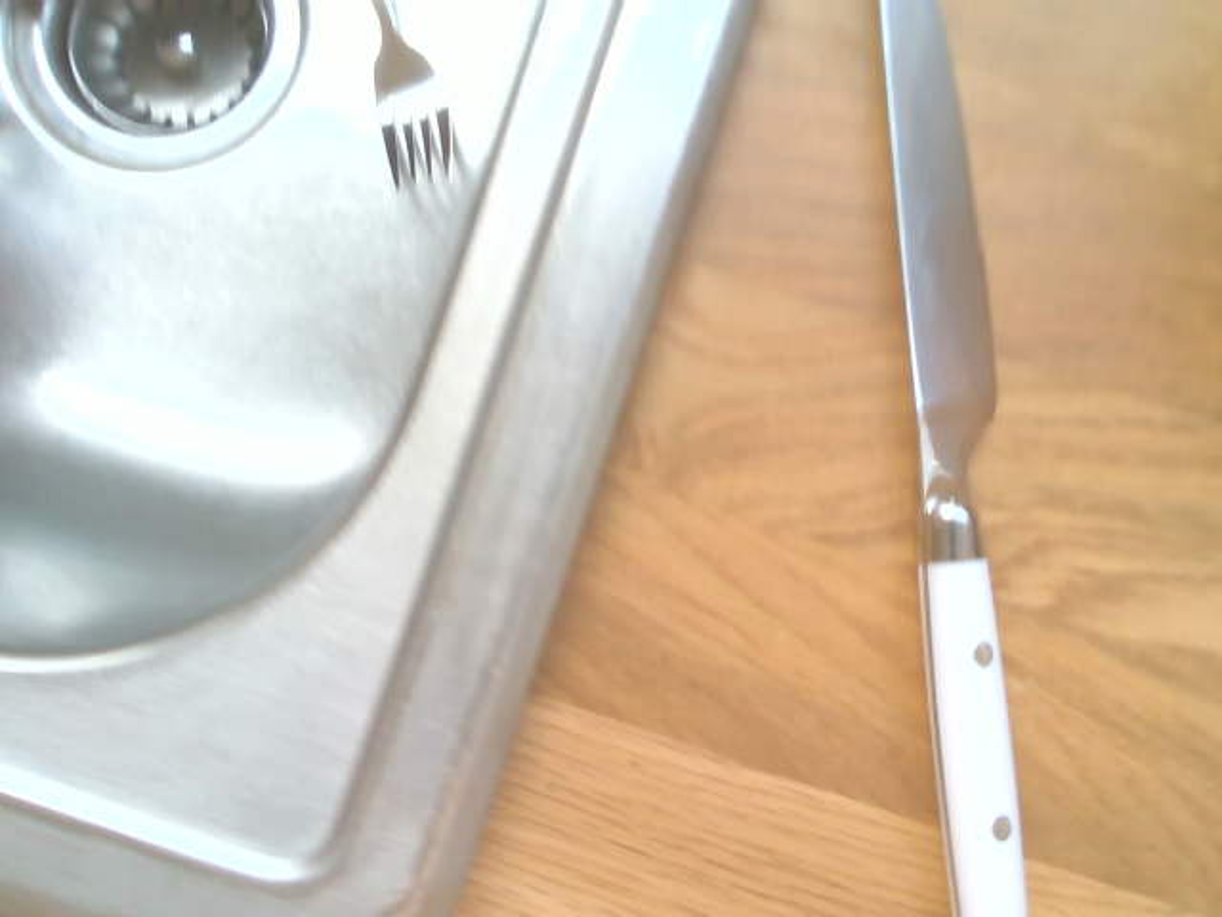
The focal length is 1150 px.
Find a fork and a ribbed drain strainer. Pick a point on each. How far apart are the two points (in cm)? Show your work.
Fork: at (413, 109), depth: about 45.0 cm
Ribbed drain strainer: at (159, 65), depth: about 46.7 cm
Gap in the image plane: about 10.6 cm
Depth gap = 46.7 - 45.0 = 1.7 cm
Total distance = sqrt(gap in the image plane^2 + depth gap^2) = sqrt(10.6^2 + 1.7^2) = 10.7 cm
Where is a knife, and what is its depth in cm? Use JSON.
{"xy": [940, 243], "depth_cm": 25.5}
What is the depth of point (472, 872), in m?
0.25
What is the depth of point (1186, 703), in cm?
24.7
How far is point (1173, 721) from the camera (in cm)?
24.7
